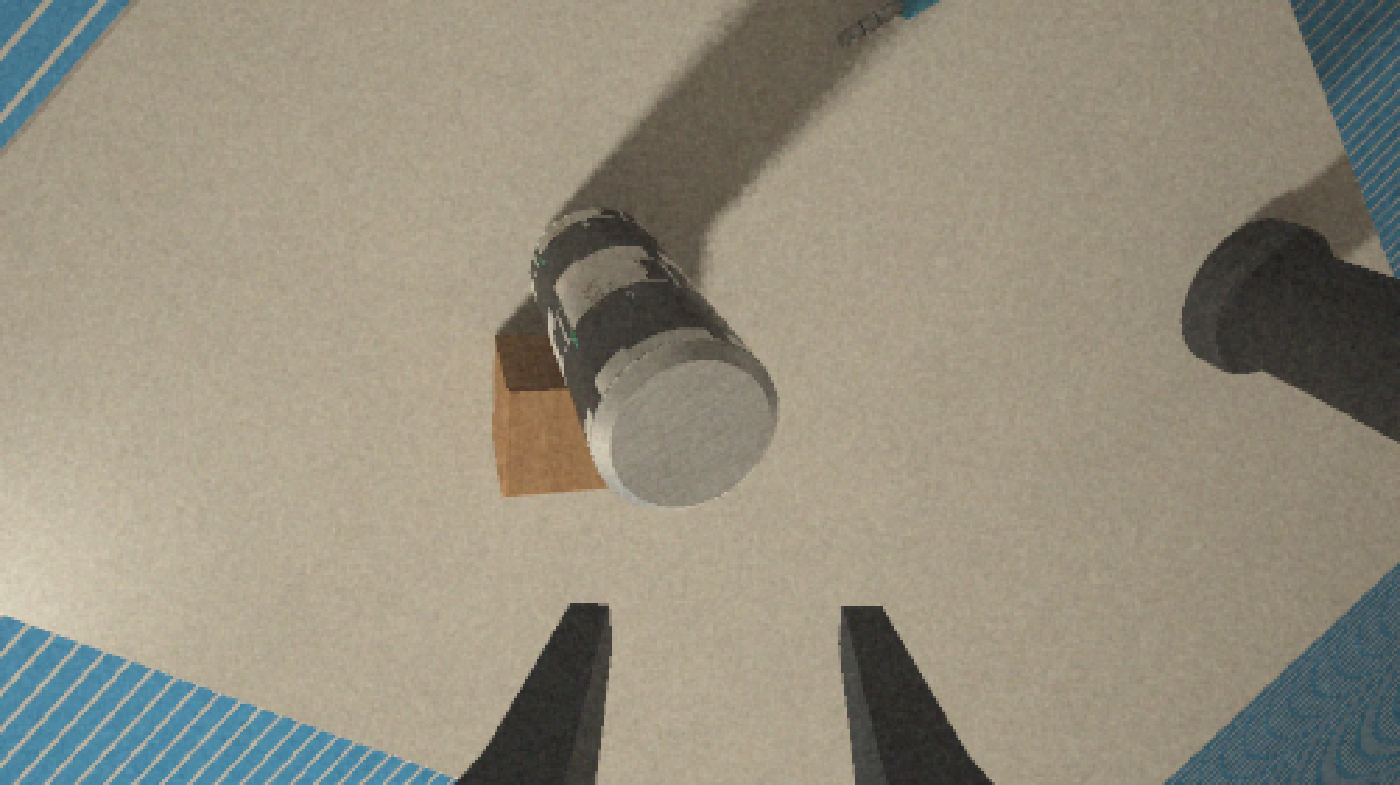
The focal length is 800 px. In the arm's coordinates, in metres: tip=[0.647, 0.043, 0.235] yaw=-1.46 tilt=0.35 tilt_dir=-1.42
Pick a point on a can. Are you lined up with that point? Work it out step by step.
Can: pixel (649, 364)
Where the gripper would land: (534, 216)
Gap right in the image ≈ 0.012 m
Gap up in the image ≈ -0.002 m
Image right, in the arm's axes = (cos(yaw), sin(yaw)) = (cos(-1.46), sin(-1.46)) = (0.111, -0.994)
Image up, in the arm's axes = (-sin(yaw), cos(yaw)) = (0.994, 0.111)
Move = gap right × image right + gap up × image up = 0.012 × (0.111, -0.994) + (-0.002) × (0.994, 0.111) = (-0.001, -0.012) m
Goal = tip + move = (0.647, 0.043) + (-0.001, -0.012) = (0.646, 0.031) m
Length of the move = √((-0.001)² + (-0.012)²) = 0.012 m
Lined up (within 0.02 m)? 0.012 < 0.02, so yes
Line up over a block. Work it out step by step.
Block: pixel (537, 423)
Where the gripper would land: (534, 216)
Gap right in the image ≈ -0.011 m
Gap up in the image ≈ -0.064 m
Image right, in the arm's axes = (cos(yaw), sin(yaw)) = (cos(-1.46), sin(-1.46)) = (0.111, -0.994)
Image up, in the arm's axes = (-sin(yaw), cos(yaw)) = (0.994, 0.111)
Move = gap right × image right + gap up × image up = -0.011 × (0.111, -0.994) + (-0.064) × (0.994, 0.111) = (-0.065, 0.004) m
Goal = tip + move = (0.647, 0.043) + (-0.065, 0.004) = (0.582, 0.047) m
Length of the move = √((-0.065)² + 0.004²) = 0.065 m
Lined up before moving (within 0.02 m)? 0.065 ≥ 0.02, so no
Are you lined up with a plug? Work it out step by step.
Plug: pixel (906, 1)
Where the gripper would land: (534, 216)
Gap right in the image ≈ 0.152 m
Gap up in the image ≈ 0.075 m
Image right, in the arm's axes = (cos(yaw), sin(yaw)) = (cos(-1.46), sin(-1.46)) = (0.111, -0.994)
Image up, in the arm's axes = (-sin(yaw), cos(yaw)) = (0.994, 0.111)
Move = gap right × image right + gap up × image up = 0.152 × (0.111, -0.994) + 0.075 × (0.994, 0.111) = (0.091, -0.143) m
Goal = tip + move = (0.647, 0.043) + (0.091, -0.143) = (0.738, -0.100) m
Length of the move = √(0.091² + (-0.143)²) = 0.169 m
Lined up (within 0.02 m)? 0.169 ≥ 0.02, so no
